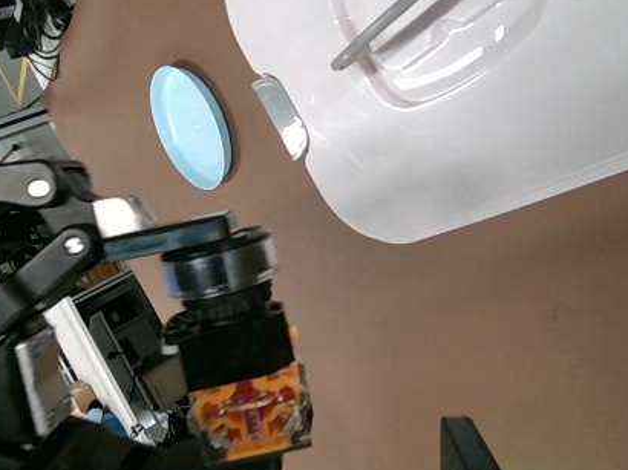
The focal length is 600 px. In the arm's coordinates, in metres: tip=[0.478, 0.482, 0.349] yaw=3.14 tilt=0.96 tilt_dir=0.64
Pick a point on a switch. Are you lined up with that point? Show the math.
Switch: at (238, 357)
Where the gripper would land if it went straight down: (603, 174)
Error right in the image ~ -0.024 m
Error up in the image ~ 0.002 m
Image right, in the arm's axes = (cos(yaw), sin(yaw)) = (cos(3.14), sin(3.14)) = (-1.000, 0.002)
Image up, in the arm's axes = (-sin(yaw), cos(yaw)) = (-0.002, -1.000)
Move = error right * image right + error up * image up = -0.024 * (-1.000, 0.002) + 0.002 * (-0.002, -1.000) = (0.024, -0.002) m
Goal = tip + move = (0.478, 0.482) + (0.024, -0.002) = (0.502, 0.480) m
Distance to move = sqrt(0.024**2 + (-0.002)**2) = 0.024 m
Lined up (within 0.02 m)? 0.024 >= 0.02, so no
